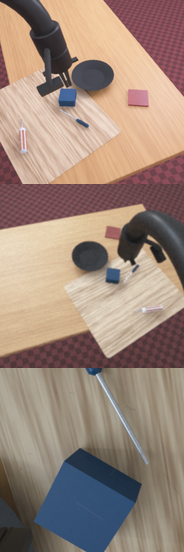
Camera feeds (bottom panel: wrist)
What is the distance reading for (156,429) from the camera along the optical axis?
192 millimetres

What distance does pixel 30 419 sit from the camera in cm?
21.6

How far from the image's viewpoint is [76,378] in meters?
0.197

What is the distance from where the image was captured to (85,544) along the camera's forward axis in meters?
0.200

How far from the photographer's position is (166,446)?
193 mm

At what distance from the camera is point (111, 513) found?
18.7cm

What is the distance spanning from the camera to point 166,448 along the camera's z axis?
194mm
